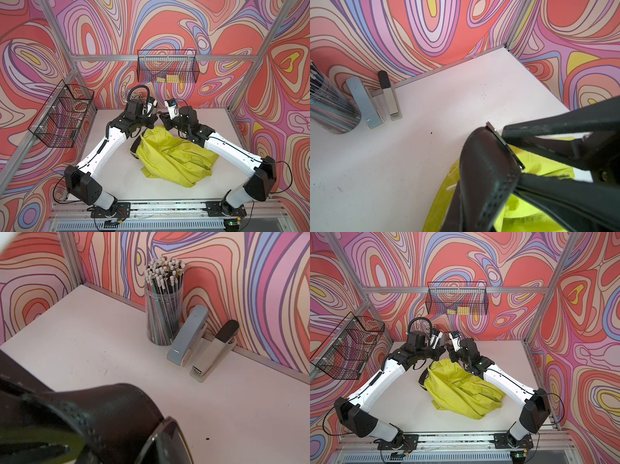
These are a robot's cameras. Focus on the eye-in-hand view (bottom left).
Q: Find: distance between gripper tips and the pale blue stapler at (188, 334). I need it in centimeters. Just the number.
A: 42.2
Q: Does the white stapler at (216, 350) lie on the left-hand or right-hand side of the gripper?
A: right
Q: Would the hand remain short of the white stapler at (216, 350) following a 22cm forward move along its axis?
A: Yep
